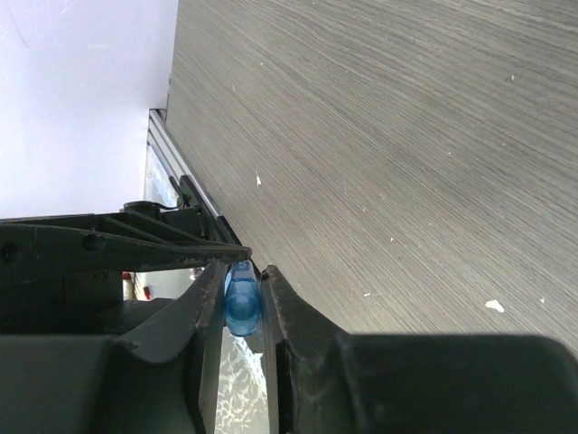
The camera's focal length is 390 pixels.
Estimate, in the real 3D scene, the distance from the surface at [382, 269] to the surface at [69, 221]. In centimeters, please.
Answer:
23.2 centimeters or so.
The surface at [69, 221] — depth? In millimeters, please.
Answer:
Roughly 170 millimeters from the viewpoint.
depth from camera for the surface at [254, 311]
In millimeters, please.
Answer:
124 millimeters or so.
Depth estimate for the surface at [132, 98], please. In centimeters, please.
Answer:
I'd estimate 72.9 centimeters.
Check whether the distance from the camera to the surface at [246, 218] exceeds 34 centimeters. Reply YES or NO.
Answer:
YES
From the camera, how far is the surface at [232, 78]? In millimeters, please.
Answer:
Its depth is about 473 millimeters.
